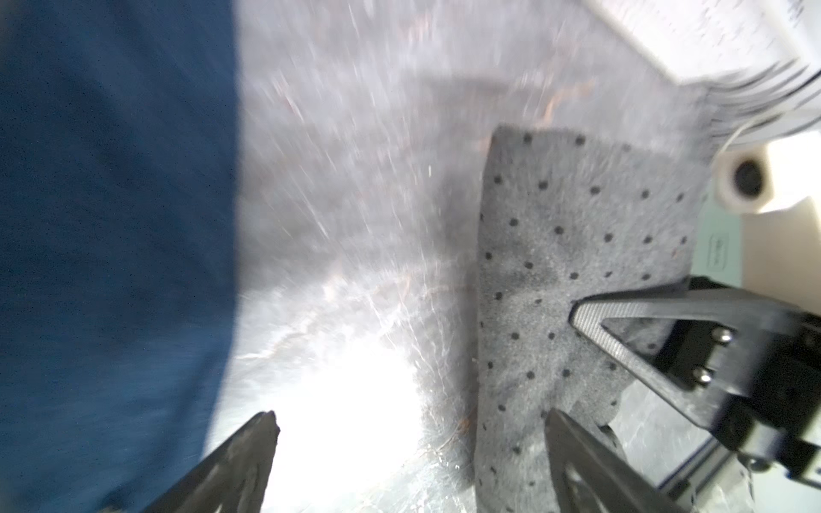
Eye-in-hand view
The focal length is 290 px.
finger-to-dotted cloth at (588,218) gap: 0.120 meters.
